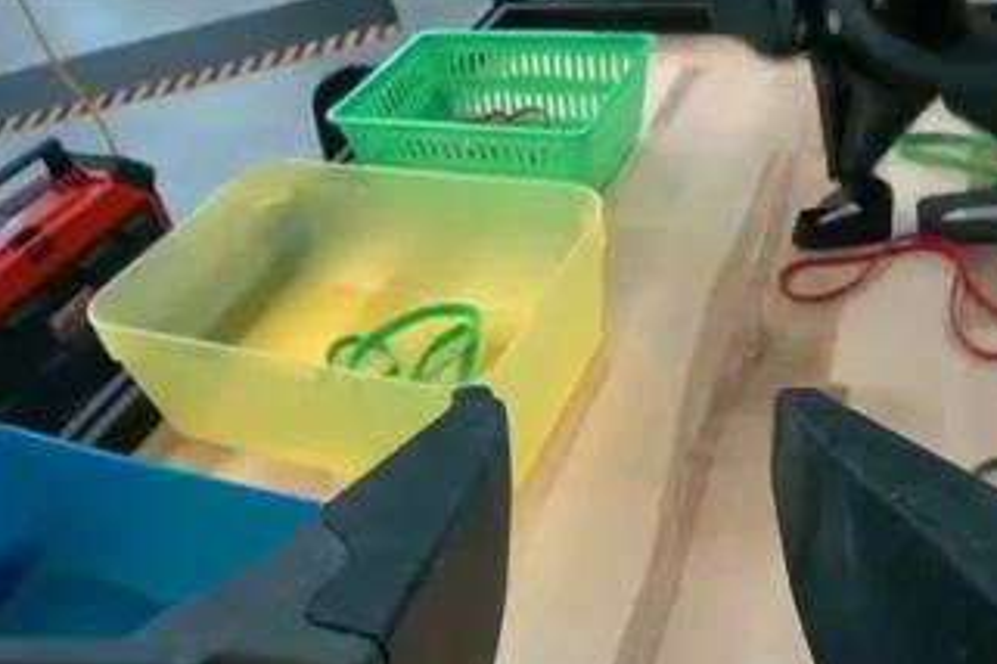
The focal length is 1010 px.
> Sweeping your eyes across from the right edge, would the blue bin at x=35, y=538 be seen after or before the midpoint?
after
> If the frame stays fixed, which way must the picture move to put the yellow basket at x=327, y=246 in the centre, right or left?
right
